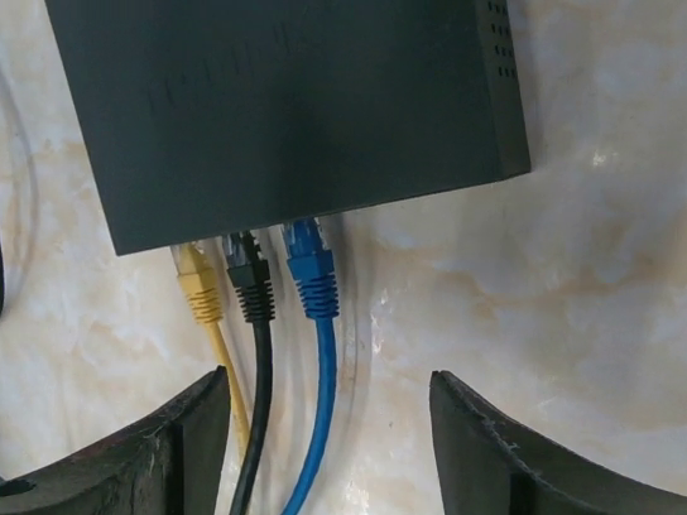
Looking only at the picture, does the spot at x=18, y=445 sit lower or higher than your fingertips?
lower
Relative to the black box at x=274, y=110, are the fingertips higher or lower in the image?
lower
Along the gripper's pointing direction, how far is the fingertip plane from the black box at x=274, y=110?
6.3 centimetres
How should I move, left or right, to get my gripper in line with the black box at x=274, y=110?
left
